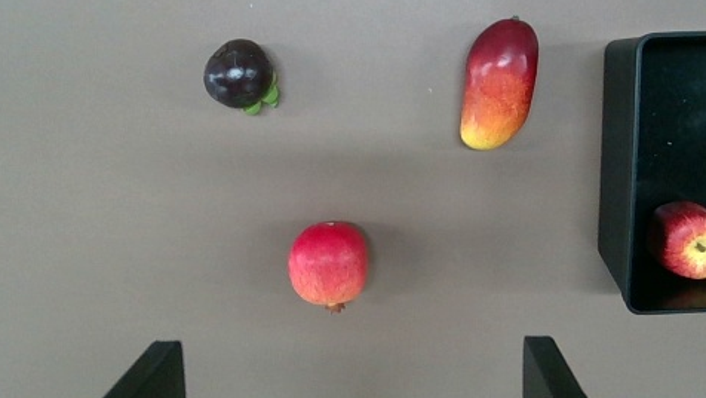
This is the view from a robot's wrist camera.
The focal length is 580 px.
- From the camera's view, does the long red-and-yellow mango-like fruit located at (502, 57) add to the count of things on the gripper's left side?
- No
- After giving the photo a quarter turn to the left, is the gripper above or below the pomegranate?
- Above
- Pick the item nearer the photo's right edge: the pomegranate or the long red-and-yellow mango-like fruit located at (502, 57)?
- The long red-and-yellow mango-like fruit
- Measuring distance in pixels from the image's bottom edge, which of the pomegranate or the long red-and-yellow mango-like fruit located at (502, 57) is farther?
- The long red-and-yellow mango-like fruit
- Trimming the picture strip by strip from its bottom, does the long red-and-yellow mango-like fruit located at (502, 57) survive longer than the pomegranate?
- Yes
